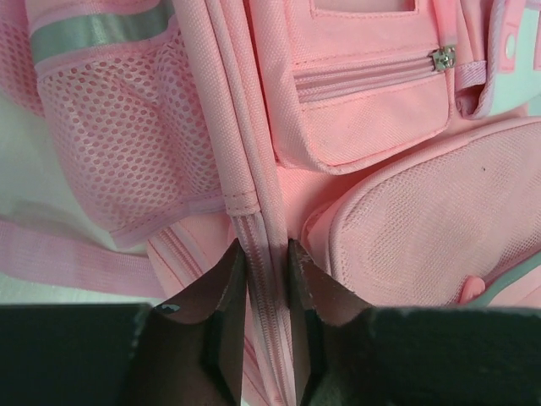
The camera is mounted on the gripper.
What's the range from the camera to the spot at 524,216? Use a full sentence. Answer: From the viewpoint of this photo, the spot at 524,216 is 227 mm away.
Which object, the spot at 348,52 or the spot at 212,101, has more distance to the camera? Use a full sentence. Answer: Between the spot at 212,101 and the spot at 348,52, the one that lies farther from the camera is the spot at 348,52.
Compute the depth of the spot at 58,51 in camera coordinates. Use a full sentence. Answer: The distance between the lens and the spot at 58,51 is 126 mm.
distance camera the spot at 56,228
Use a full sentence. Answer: Looking through the camera, the spot at 56,228 is about 198 mm away.
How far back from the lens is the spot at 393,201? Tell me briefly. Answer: The scene depth at the spot at 393,201 is 166 mm.
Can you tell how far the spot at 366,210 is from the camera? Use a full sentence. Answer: In this image, the depth of the spot at 366,210 is roughly 153 mm.
